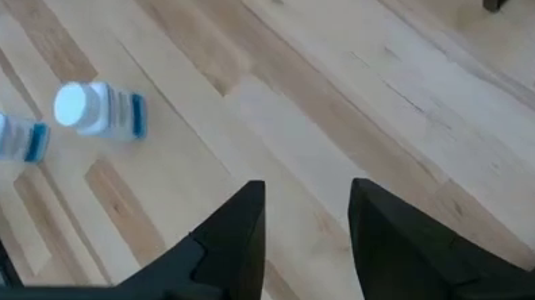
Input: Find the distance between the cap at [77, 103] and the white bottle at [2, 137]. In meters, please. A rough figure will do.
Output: My estimate is 0.14 meters.
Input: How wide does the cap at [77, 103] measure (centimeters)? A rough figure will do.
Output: Just about 4 centimeters.
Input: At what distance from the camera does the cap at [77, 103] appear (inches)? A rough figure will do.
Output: Its depth is about 15 inches.
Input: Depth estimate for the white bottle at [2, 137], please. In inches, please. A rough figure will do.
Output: Close to 18 inches.
